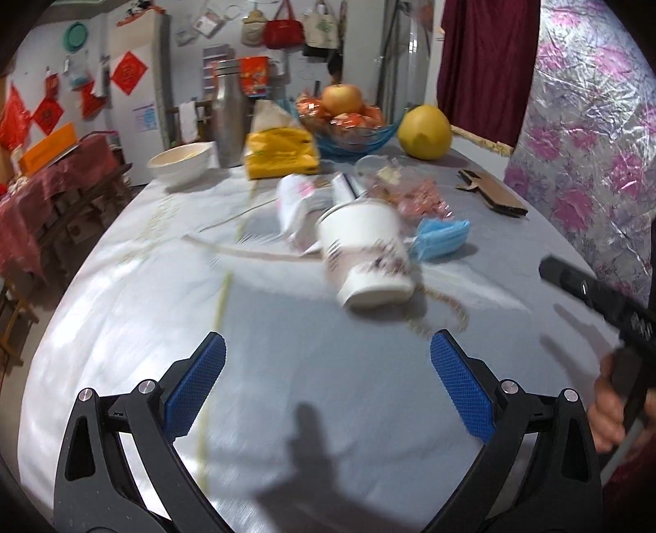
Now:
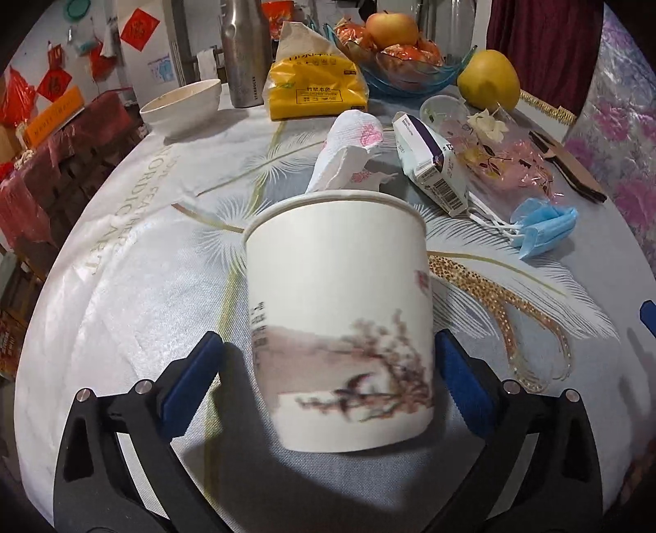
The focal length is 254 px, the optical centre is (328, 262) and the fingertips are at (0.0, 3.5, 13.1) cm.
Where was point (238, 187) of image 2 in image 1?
[229, 227]
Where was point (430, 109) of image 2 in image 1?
[360, 167]
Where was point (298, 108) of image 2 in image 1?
[268, 170]
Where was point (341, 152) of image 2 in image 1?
[290, 204]
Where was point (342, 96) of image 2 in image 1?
[299, 160]
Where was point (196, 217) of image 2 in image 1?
[201, 245]
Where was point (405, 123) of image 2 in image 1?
[339, 180]
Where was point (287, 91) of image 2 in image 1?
[260, 157]
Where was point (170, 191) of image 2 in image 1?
[179, 227]
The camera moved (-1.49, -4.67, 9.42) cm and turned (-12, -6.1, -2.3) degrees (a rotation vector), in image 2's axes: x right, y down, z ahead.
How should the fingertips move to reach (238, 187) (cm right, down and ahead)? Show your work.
In image 1: (229, 227)
Lens distortion: too large to triangulate
Depth ≈ 18.5 cm
Right of the camera ≈ -7.1 cm
Down from the camera ≈ -5.9 cm
Offset = (right, down, depth) - fingertips = (-7.1, -5.9, 18.5) - (0.0, 3.5, 13.1) = (-7.1, -9.4, 5.4) cm
Between the fingers? no
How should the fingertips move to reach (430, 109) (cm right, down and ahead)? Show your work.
In image 1: (360, 167)
Lens distortion: too large to triangulate
Depth ≈ 20.9 cm
Right of the camera ≈ 10.4 cm
Down from the camera ≈ -15.6 cm
Offset = (right, down, depth) - fingertips = (10.4, -15.6, 20.9) - (0.0, 3.5, 13.1) = (10.4, -19.1, 7.8) cm
Between the fingers? no
